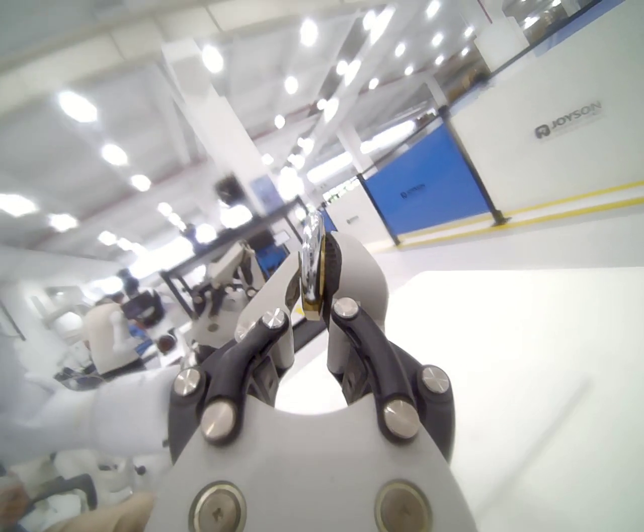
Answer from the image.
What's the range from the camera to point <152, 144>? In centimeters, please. About 388 centimeters.
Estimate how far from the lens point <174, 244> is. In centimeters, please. Depth: 574 centimeters.
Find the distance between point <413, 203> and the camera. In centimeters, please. 303 centimeters or so.
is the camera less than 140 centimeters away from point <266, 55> No
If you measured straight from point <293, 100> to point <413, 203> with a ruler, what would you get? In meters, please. 3.28 meters
